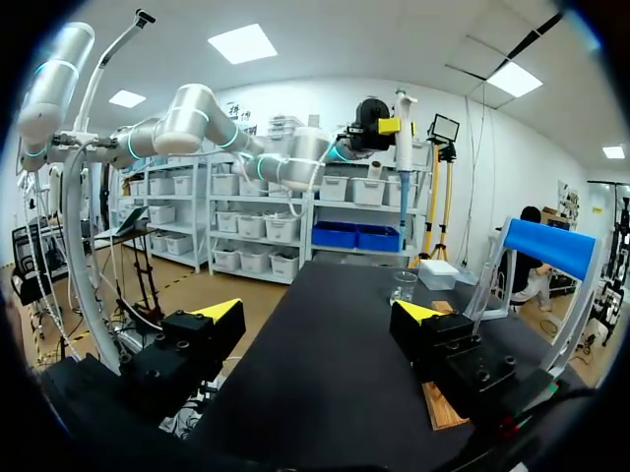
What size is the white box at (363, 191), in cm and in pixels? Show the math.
Actual span ~ 27.6 cm
Opposite edges: (352, 190), (383, 193)
Apparent span = sqrt((383 - 352)**2 + (193 - 190)**2) = 31 px
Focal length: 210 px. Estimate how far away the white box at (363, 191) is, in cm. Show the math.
Depth = focal length * actual span / apparent span = 210 * 27.6 / 31 = 187.0 cm
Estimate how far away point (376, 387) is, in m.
0.238
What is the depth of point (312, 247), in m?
2.011
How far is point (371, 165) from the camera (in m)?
1.655
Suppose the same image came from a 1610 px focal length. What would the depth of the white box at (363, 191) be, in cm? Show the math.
Depth = focal length * actual span / apparent span = 1610 * 27.6 / 31 = 1433.4 cm
